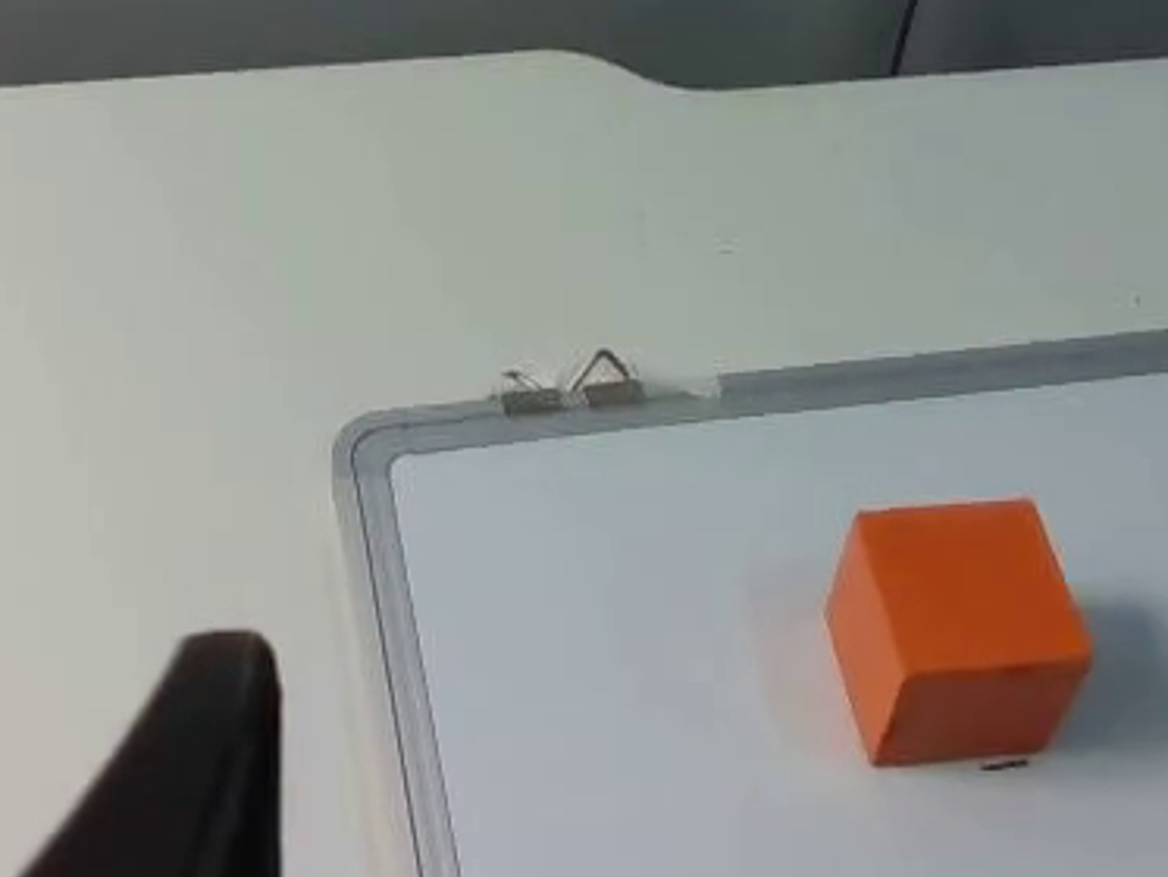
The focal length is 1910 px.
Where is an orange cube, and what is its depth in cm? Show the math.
Location: (959, 631)
Edge pixels: (951, 502), (965, 761)
Apparent size = sqrt((965 - 951)^2 + (761 - 502)^2) = 259 px
True size: about 6.9 cm
Distance = focal length * true size / apparent size = 1910 * 6.9 / 259 = 50.9 cm
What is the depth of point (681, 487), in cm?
58.7
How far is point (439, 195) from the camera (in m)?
0.68
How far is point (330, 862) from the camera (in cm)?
50.7
